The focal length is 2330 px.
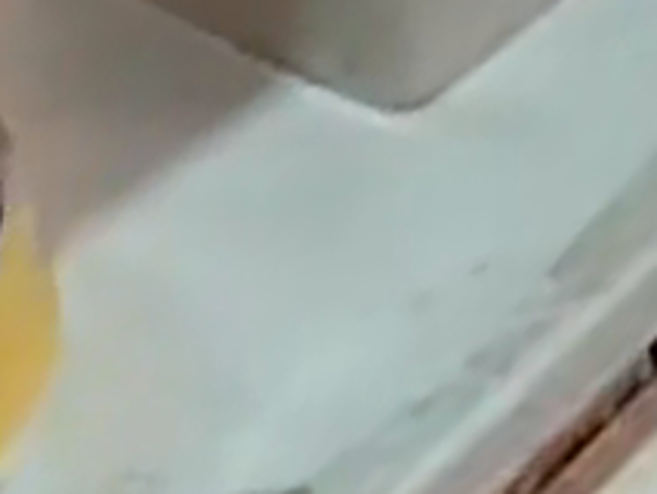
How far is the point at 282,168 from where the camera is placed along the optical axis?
1.299ft

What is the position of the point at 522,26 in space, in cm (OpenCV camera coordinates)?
(3.4, -3.9, 41.3)

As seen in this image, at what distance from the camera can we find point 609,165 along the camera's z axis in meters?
0.392

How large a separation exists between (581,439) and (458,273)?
0.059 metres

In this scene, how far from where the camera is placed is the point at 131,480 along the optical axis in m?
0.351

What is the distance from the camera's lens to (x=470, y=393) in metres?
0.358

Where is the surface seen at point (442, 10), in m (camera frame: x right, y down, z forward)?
(0.020, -0.040, 0.401)

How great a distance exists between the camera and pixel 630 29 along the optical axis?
413 millimetres

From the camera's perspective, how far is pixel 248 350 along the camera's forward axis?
1.205ft

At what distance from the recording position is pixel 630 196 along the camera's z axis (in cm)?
38.7

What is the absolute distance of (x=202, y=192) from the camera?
15.42 inches

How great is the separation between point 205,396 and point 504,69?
8.8cm

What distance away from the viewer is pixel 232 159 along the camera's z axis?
398 millimetres

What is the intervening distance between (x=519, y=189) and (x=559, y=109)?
21 millimetres

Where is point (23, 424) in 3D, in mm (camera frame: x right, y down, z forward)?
(-47, 27, 359)
